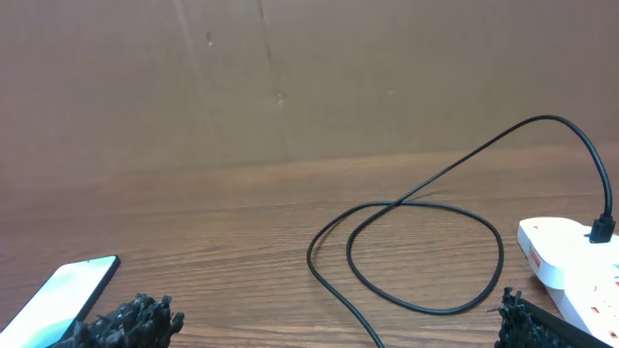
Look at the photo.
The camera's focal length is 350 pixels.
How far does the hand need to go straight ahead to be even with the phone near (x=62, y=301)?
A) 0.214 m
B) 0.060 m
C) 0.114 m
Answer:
A) 0.214 m
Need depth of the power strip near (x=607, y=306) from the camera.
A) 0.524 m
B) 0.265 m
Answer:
B) 0.265 m
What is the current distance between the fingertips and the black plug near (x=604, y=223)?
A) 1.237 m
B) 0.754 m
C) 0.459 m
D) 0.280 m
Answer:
D) 0.280 m
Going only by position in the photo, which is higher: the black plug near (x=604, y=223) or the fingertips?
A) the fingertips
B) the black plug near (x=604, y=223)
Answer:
B) the black plug near (x=604, y=223)
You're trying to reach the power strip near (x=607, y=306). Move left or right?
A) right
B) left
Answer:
A) right
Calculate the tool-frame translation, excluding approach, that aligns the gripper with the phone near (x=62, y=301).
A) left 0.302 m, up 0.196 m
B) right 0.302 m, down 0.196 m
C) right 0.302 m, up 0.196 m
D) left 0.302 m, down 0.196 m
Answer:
D) left 0.302 m, down 0.196 m
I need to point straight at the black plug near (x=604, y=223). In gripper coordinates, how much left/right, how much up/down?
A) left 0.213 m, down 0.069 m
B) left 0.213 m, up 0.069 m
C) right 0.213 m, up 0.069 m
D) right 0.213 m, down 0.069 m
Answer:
D) right 0.213 m, down 0.069 m
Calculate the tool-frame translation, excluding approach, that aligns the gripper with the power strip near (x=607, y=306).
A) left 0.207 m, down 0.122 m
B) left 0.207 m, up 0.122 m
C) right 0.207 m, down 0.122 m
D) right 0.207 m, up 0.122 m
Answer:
C) right 0.207 m, down 0.122 m
